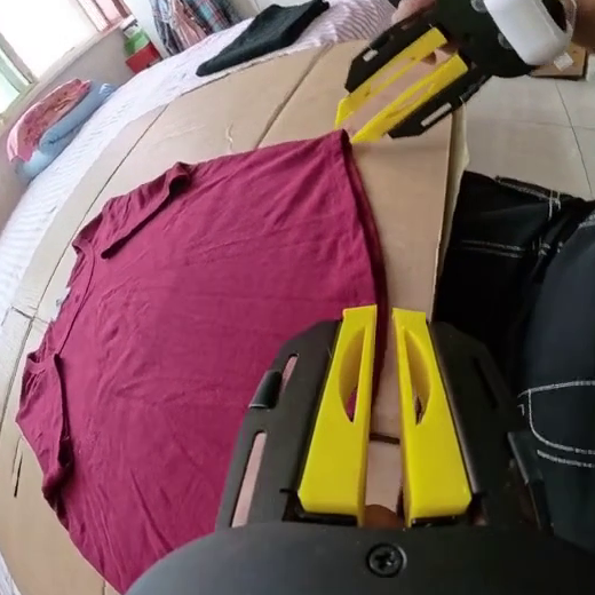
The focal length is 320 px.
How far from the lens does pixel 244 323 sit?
0.436 metres

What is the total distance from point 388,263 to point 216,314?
251 mm

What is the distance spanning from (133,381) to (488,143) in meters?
2.115

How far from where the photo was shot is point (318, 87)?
0.697m

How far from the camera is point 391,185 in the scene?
0.451 metres

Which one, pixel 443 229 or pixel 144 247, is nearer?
pixel 443 229

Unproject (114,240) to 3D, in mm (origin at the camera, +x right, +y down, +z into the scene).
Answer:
(-441, -134, 718)

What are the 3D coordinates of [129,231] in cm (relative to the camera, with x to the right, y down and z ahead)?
(-39.5, -15.1, 70.8)

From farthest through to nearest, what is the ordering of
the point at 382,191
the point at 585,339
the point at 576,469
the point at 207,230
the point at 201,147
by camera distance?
the point at 201,147 > the point at 207,230 > the point at 382,191 > the point at 585,339 > the point at 576,469

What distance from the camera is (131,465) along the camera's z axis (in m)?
0.412

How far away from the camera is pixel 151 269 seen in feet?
1.957

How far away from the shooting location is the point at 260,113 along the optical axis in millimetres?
748

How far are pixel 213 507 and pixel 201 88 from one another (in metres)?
1.375

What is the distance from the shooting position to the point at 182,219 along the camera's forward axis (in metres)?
0.627

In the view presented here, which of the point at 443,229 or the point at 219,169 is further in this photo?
the point at 219,169

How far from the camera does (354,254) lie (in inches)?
15.90

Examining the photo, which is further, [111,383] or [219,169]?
[219,169]

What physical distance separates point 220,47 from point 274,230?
6.006 ft

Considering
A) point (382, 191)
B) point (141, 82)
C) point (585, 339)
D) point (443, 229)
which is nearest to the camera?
point (585, 339)

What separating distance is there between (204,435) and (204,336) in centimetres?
13.7

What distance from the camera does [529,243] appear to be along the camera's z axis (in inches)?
14.35

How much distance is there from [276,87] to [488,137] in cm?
155.5

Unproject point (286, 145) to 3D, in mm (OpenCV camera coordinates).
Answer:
(-30, -283, 576)
